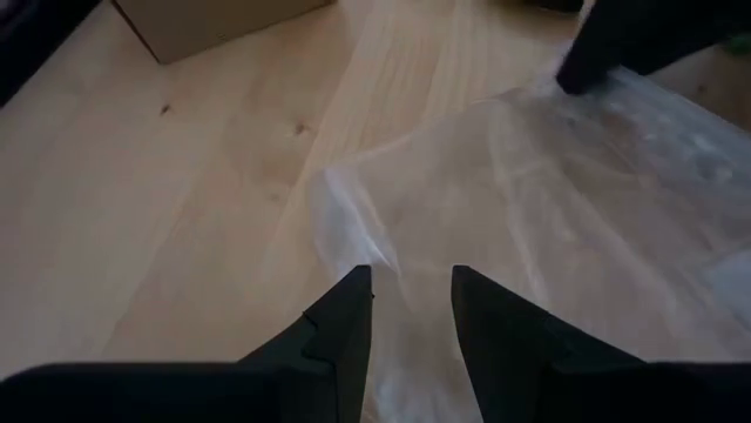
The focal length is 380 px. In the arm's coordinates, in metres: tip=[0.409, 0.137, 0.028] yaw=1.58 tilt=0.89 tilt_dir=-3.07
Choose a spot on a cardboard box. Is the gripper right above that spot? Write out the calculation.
Cardboard box: at (181, 27)
Spot straight below the gripper: (413, 307)
Error right in the image ≈ -0.108 m
Error up in the image ≈ 0.136 m
Image right, in the arm's axes = (cos(yaw), sin(yaw)) = (cos(1.58), sin(1.58)) = (-0.009, 1.000)
Image up, in the arm's axes = (-sin(yaw), cos(yaw)) = (-1.000, -0.009)
Move = error right × image right + error up × image up = -0.108 × (-0.009, 1.000) + 0.136 × (-1.000, -0.009) = (-0.135, -0.109) m
Target = tip + move = (0.409, 0.137) + (-0.135, -0.109) = (0.274, 0.028) m
Distance to move = √((-0.135)² + (-0.109)²) = 0.174 m
Lined up (within 0.02 m)? 0.174 ≥ 0.02, so no
